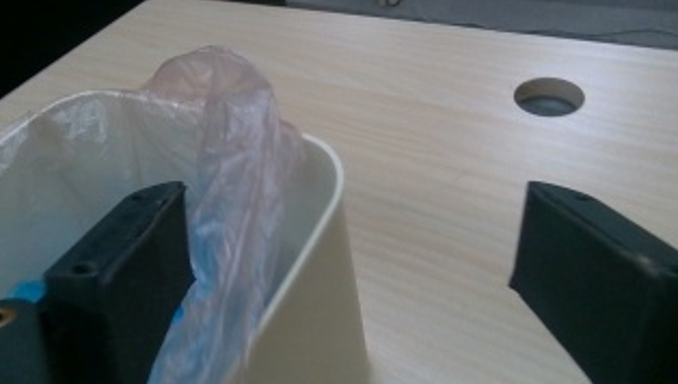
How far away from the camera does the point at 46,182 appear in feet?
0.681

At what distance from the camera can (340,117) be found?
392 mm

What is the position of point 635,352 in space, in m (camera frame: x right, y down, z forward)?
(0.042, 0.023, 0.070)

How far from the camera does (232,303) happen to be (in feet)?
0.371

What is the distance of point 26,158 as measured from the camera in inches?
7.85

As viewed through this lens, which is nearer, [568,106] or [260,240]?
[260,240]

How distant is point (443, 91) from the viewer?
393 millimetres

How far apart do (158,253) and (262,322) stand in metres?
0.047

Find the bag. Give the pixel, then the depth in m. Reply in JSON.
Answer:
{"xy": [232, 134], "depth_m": 0.166}

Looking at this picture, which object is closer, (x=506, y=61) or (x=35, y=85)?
(x=506, y=61)

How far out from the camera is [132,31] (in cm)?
57.2

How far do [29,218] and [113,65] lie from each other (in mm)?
372

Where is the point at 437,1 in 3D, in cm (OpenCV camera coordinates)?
(37.1, -72.7, 178.3)

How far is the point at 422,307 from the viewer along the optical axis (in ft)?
0.881

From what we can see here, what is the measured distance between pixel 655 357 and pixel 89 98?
21.9 cm

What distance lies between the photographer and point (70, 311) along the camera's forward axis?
0.061 m

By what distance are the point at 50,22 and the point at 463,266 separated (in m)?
1.158

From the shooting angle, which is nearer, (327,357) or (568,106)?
(327,357)
